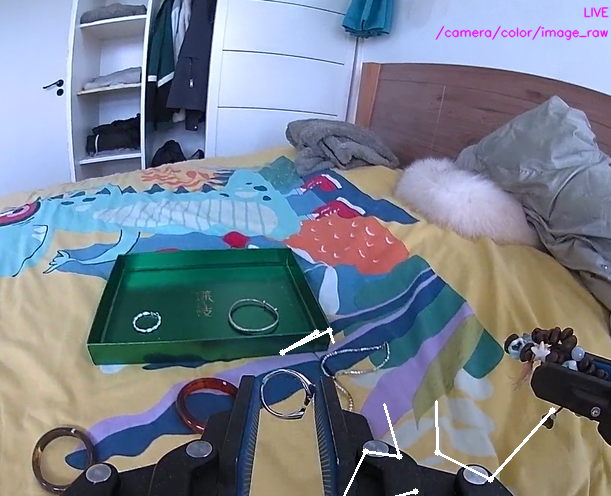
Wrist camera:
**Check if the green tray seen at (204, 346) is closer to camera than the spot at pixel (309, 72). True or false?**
true

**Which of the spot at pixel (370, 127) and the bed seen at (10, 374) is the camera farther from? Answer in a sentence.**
In this photo, of the spot at pixel (370, 127) and the bed seen at (10, 374), the more distant one is the spot at pixel (370, 127).

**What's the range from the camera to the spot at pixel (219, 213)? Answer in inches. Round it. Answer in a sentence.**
The spot at pixel (219, 213) is at a depth of 29 inches.

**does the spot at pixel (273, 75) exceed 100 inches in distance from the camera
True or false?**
false

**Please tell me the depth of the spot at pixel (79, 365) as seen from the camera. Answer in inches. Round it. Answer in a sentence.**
From the lens, the spot at pixel (79, 365) is about 12 inches away.

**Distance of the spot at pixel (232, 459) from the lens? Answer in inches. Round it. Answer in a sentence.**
The spot at pixel (232, 459) appears at a camera distance of 3 inches.

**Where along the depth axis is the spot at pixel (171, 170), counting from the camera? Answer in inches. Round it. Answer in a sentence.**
The spot at pixel (171, 170) appears at a camera distance of 43 inches.

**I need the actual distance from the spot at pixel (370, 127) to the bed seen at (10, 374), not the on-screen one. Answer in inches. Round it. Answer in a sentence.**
The distance of the spot at pixel (370, 127) from the bed seen at (10, 374) is about 60 inches.

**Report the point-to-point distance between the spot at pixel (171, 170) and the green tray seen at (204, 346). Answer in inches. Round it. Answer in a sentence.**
The real-world distance between the spot at pixel (171, 170) and the green tray seen at (204, 346) is approximately 36 inches.

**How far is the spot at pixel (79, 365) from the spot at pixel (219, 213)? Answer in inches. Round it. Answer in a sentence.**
The straight-line distance between the spot at pixel (79, 365) and the spot at pixel (219, 213) is 19 inches.

